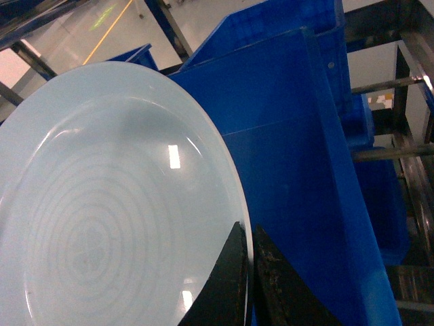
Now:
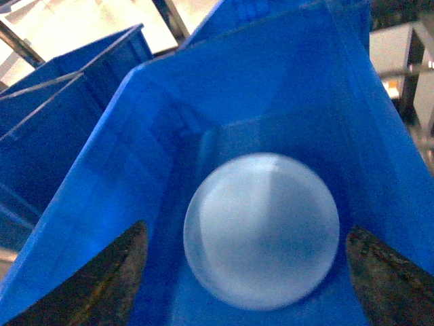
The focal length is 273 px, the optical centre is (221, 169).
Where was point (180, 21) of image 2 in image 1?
[184, 41]
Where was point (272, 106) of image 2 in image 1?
[262, 118]
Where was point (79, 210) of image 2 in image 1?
hidden
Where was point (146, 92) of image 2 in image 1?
hidden
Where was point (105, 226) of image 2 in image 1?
hidden
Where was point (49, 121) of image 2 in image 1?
hidden
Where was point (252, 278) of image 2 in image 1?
hidden
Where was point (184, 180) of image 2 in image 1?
hidden
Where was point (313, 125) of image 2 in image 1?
[298, 136]
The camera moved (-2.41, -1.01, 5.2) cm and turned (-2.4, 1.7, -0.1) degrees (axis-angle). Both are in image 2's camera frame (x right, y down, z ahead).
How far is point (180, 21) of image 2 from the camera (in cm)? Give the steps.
In image 1: (184, 41)
Lens distortion: small
With the camera's turn undone = (184, 41) rotated by (2.4, -1.7, 0.1) degrees = (175, 26)
Disparity in x = 175 - 180 = -5 px, too small to triangulate
Depth ~ 84.5 cm
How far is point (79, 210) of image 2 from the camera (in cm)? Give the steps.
In image 1: hidden, so can't triangulate
Depth ~ 30.0 cm
